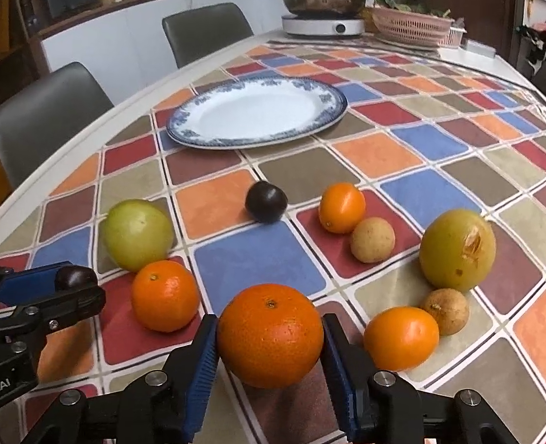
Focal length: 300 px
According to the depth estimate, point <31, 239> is 0.230 m from the camera.
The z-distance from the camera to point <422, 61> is 0.540 m.
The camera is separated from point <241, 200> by 0.232 m.
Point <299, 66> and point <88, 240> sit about 0.458 m from each other.
